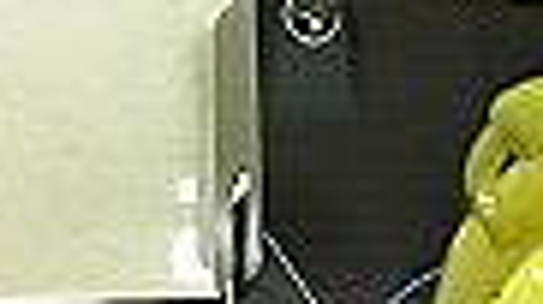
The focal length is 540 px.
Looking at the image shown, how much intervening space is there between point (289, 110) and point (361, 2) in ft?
0.446

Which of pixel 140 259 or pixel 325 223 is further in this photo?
pixel 140 259

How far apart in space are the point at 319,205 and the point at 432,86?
0.166 m

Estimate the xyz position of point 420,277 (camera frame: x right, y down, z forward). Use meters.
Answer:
(0.128, 0.107, 0.458)

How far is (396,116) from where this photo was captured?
1.642ft

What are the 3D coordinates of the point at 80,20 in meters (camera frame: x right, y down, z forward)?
(-0.270, -0.189, 0.799)

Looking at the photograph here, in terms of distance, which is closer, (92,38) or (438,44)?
(438,44)

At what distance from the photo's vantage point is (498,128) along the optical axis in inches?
6.03

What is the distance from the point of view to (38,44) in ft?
2.578

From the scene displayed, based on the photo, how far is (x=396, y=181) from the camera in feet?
1.582

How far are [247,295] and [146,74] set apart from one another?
1.459ft

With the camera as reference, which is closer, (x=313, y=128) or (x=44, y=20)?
(x=313, y=128)

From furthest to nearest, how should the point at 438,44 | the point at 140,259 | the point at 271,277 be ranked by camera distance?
the point at 140,259 → the point at 438,44 → the point at 271,277

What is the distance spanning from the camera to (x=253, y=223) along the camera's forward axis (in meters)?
0.461

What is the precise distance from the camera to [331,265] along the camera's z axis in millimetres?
456

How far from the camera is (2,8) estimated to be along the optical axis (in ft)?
2.591

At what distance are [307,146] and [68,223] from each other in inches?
16.36

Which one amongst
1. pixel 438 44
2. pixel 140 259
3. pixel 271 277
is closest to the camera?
pixel 271 277

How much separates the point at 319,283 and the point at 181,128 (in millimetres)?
403

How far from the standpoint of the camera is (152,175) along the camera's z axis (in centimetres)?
77.6

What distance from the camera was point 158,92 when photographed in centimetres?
79.4

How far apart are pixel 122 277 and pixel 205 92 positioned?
0.274m

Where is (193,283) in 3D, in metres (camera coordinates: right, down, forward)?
(-0.103, 0.177, 0.763)
